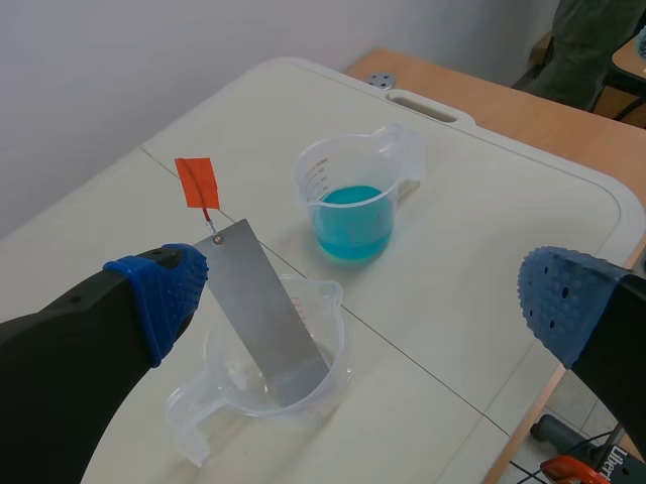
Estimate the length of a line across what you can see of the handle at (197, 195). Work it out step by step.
Physical span ≈ 2.0 cm
Endpoints: (185, 199), (217, 190)
Apparent span = √((217 - 185)² + (199 - 190)²) = 33 px
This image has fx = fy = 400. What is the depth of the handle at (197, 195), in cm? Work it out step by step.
Depth = focal length · physical span / apparent span = 400 · 2.0 / 33 = 24.2 cm
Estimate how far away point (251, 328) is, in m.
0.281
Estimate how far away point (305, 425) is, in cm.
30.2
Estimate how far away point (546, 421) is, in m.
1.029
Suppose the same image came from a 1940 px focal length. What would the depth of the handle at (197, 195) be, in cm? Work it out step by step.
Depth = focal length · physical span / apparent span = 1940 · 2.0 / 33 = 117.6 cm
